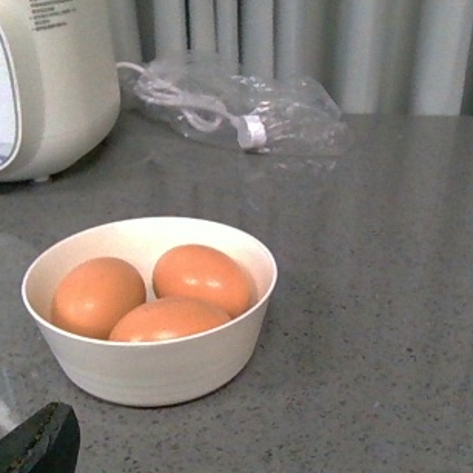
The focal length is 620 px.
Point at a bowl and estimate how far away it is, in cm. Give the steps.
Location: (156, 373)
Endpoints: (30, 311), (265, 311)
Size in the image = 265 − 30 = 235 px
Actual size ≈ 10.6 cm
Distance = focal length × actual size ÷ size in the image = 620 × 10.6 ÷ 235 = 28.0 cm
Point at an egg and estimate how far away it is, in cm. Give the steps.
Location: (191, 270)
Endpoints: (156, 263), (252, 291)
Size in the image = √((252 − 156)² + (291 − 263)²) = 100 px
Actual size ≈ 5.2 cm
Distance = focal length × actual size ÷ size in the image = 620 × 5.2 ÷ 100 = 32.2 cm
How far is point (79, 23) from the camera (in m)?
0.473
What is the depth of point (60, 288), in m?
0.293
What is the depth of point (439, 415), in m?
0.278
